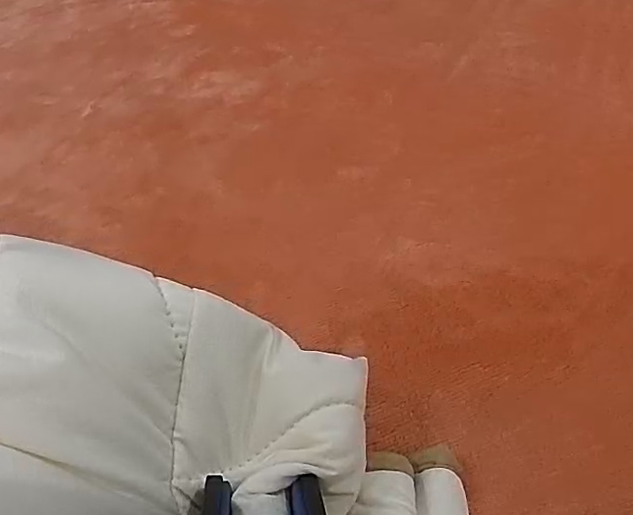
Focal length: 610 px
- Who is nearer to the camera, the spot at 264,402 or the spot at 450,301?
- the spot at 264,402
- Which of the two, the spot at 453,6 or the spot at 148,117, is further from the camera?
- the spot at 453,6
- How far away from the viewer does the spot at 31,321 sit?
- roughly 11.1 centimeters
